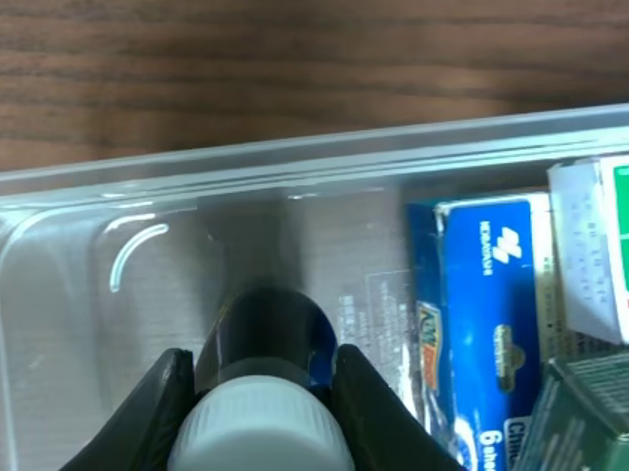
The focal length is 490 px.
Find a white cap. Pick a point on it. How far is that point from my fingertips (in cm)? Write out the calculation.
Where the fingertips would meet: at (244, 375), depth ≈ 9.5 cm
White cap: at (260, 426), depth ≈ 6.5 cm
Ahead = object depth - fingertip depth = 6.5 - 9.5 = -3.0 cm
Right of the fingertips ≈ 0.2 cm
Down from the fingertips ≈ -0.3 cm
Total distance = sqrt(ahead^2 + right^2 + down^2) = sqrt((-3.0)^2 + 0.2^2 + (-0.3)^2) = 3.0 cm
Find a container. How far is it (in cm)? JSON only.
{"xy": [38, 274], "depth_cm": 17.9}
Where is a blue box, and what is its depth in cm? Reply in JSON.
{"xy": [492, 326], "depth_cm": 15.2}
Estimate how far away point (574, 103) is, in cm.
18.5
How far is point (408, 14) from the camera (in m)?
0.183
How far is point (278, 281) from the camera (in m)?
0.182
